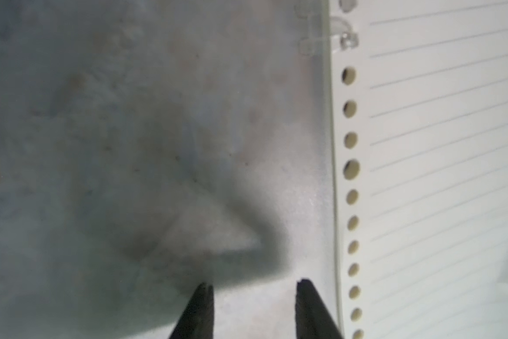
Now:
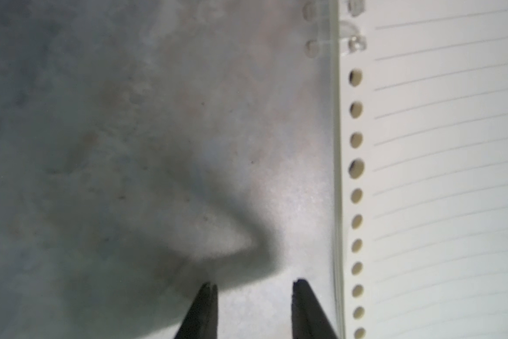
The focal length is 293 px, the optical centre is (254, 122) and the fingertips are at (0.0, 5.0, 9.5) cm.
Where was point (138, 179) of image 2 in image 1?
[126, 130]
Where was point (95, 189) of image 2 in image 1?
[80, 137]
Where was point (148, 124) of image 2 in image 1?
[139, 72]
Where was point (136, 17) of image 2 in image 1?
out of view
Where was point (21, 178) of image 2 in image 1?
[2, 116]
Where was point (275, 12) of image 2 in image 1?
out of view
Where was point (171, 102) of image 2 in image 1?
[163, 51]
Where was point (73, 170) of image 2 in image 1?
[57, 113]
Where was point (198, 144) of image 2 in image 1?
[191, 99]
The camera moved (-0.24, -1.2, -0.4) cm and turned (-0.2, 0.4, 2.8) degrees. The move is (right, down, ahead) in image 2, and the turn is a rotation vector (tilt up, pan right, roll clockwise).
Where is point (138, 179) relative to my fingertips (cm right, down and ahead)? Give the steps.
In image 1: (126, 130)
Lens distortion: small
With the camera's turn undone = (126, 130) rotated by (0.2, -0.4, -2.8) degrees = (124, 135)
Parallax in y = 135 − 179 = -44 px
Pixels from centre = 135 − 122 = 13 px
Depth = (focal length × move down − pixels from centre × move ahead) ÷ parallax = (293 × (-1.2) − 13 × (-0.4)) ÷ (-44) = (-351.6 − (-5.2)) ÷ (-44) = -346.4 ÷ (-44) = 7.9 cm
Right of the camera = (x − centre x) × depth ÷ focal length = (138 − 254) × 7.9 ÷ 293 = -3.1 cm
Down from the camera = (y − centre y) × depth ÷ focal length = (179 − 122) × 7.9 ÷ 293 = 1.5 cm
From the fingertips = (right, down, depth) − fingertips = (-3.1, 1.5, 7.9) − (0.0, 5.0, 9.5) = (-3.1, -3.5, -1.6) cm
Between the fingers? no
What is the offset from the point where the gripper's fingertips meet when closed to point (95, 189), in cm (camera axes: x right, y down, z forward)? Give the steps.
In image 1: (80, 137)
Lens distortion: small
With the camera's turn undone = (80, 137) rotated by (0.2, -0.4, -2.8) degrees = (78, 145)
Parallax in y = 145 − 189 = -44 px
Pixels from centre = 145 − 122 = 23 px
Depth = (focal length × move down − pixels from centre × move ahead) ÷ parallax = (293 × (-1.2) − 23 × (-0.4)) ÷ (-44) = (-351.6 − (-9.2)) ÷ (-44) = -342.4 ÷ (-44) = 7.8 cm
Right of the camera = (x − centre x) × depth ÷ focal length = (95 − 254) × 7.8 ÷ 293 = -4.2 cm
Down from the camera = (y − centre y) × depth ÷ focal length = (189 − 122) × 7.8 ÷ 293 = 1.8 cm
From the fingertips = (right, down, depth) − fingertips = (-4.2, 1.8, 7.8) − (0.0, 5.0, 9.5) = (-4.2, -3.2, -1.7) cm
Between the fingers? no
